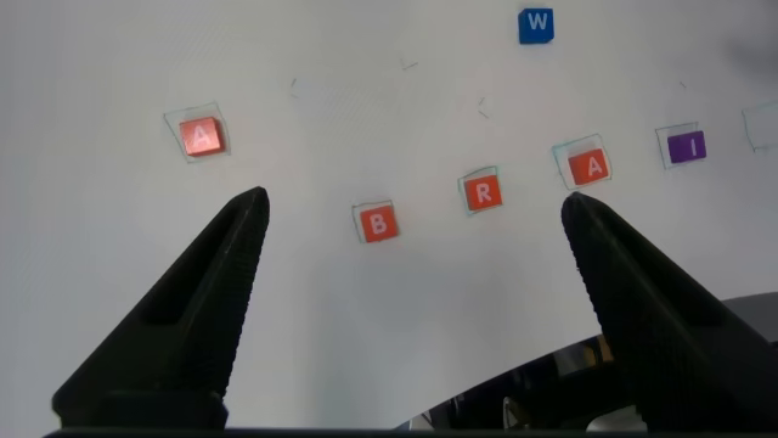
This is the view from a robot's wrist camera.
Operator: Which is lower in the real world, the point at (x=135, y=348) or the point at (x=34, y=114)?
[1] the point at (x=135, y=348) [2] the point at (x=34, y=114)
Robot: 2
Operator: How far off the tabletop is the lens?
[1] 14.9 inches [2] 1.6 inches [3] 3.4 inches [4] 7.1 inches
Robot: 1
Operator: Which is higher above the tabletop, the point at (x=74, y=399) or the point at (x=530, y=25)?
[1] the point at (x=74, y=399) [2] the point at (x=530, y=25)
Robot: 1
